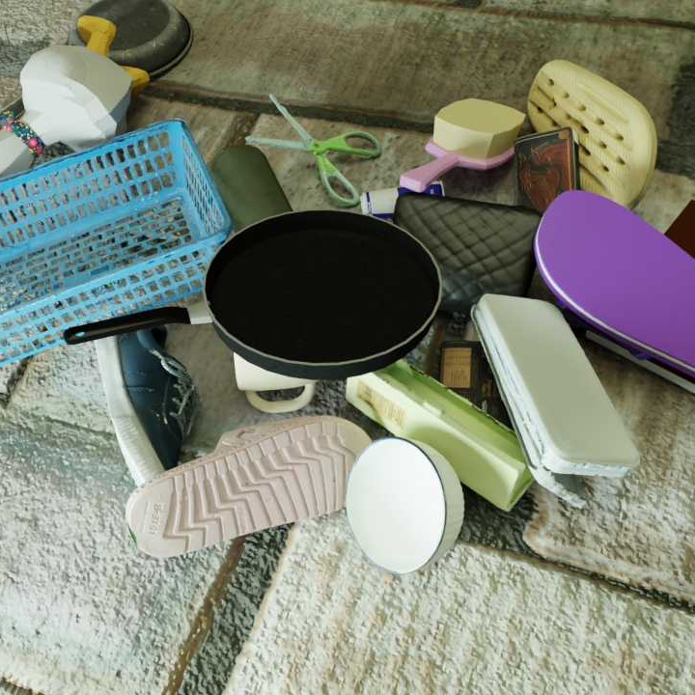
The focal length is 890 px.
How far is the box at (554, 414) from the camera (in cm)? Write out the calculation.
Opposite edges: (482, 295), (586, 504)
True size ≈ 20.7 cm
Size in the image = √((586 − 482)² + (504 − 295)²) = 233 px
Depth = focal length × true size ÷ size in the image = 890 × 20.7 ÷ 233 = 79.1 cm
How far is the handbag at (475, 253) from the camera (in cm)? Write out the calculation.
Opposite edges: (392, 217), (541, 217)
True size ≈ 15.7 cm
Size in the image = 541 − 392 = 149 px
Depth = focal length × true size ÷ size in the image = 890 × 15.7 ÷ 149 = 93.8 cm
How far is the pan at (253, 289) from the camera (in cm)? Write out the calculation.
Opposite edges: (65, 341), (440, 282)
True size ≈ 35.8 cm
Size in the image = √((440 − 65)² + (341 − 282)²) = 380 px
Depth = focal length × true size ÷ size in the image = 890 × 35.8 ÷ 380 = 83.8 cm
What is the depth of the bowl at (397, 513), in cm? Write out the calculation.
Opposite edges: (402, 437), (402, 574)
True size ≈ 12.1 cm
Size in the image = 574 − 437 = 137 px
Depth = focal length × true size ÷ size in the image = 890 × 12.1 ÷ 137 = 78.6 cm
